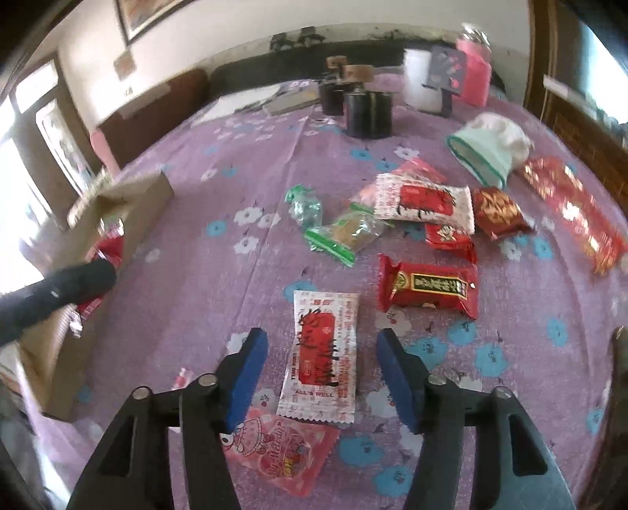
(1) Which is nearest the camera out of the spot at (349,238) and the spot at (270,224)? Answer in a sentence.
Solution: The nearer to the camera, of the spot at (349,238) and the spot at (270,224), is the spot at (349,238).
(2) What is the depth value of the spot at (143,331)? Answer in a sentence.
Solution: The spot at (143,331) appears at a camera distance of 5.8 in.
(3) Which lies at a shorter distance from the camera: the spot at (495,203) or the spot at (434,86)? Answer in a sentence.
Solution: Of the spot at (495,203) and the spot at (434,86), the one in front from the camera's view is the spot at (495,203).
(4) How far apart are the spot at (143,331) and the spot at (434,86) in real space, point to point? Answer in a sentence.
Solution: distance from the spot at (143,331) to the spot at (434,86) is roughly 17.3 in
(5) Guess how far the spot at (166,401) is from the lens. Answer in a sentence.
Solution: The spot at (166,401) appears at a camera distance of 2.5 in.
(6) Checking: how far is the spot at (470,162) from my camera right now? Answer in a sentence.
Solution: The spot at (470,162) is at a depth of 7.2 in.
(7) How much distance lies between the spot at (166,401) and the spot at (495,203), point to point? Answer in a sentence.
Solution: Going straight from the spot at (166,401) to the spot at (495,203) covers 8.8 in.
